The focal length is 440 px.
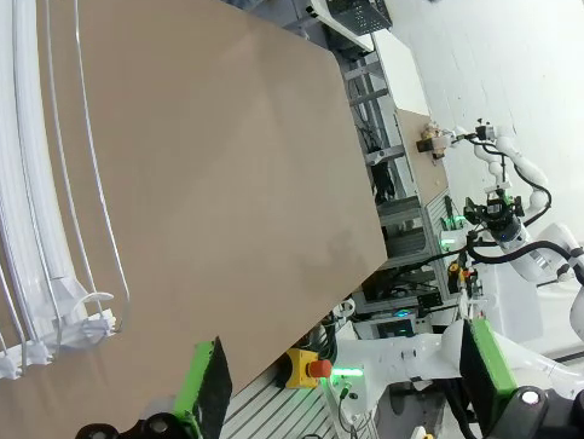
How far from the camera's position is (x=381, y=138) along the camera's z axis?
3.216 metres

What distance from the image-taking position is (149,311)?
1.488ft

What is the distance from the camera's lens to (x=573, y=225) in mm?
3193

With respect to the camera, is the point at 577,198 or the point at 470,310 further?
the point at 577,198

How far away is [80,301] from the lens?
0.351m

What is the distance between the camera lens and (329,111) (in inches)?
40.39

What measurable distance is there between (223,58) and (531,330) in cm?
213.2

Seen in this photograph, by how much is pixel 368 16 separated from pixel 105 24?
115.4 cm

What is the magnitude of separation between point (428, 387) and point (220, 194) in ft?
10.088

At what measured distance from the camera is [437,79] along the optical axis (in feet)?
11.567

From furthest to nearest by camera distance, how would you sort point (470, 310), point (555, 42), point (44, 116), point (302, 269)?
point (555, 42), point (470, 310), point (302, 269), point (44, 116)

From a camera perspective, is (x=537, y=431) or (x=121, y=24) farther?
(x=121, y=24)

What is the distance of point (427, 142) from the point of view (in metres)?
2.756

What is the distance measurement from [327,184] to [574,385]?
2.221 feet

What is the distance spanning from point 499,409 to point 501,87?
3.783m

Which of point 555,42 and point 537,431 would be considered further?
point 555,42

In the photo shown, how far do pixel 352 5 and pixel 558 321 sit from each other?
3.129 m

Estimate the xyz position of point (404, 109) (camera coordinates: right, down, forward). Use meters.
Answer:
(0.671, -0.661, 2.525)

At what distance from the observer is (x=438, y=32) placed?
3.423 meters

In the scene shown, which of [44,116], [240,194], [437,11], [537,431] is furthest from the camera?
[437,11]

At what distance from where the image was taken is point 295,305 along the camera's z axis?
0.715 m

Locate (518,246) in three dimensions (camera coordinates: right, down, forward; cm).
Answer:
(56.4, 7.1, 100.0)

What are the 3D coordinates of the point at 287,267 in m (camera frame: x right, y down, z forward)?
(-0.008, 0.079, 0.720)
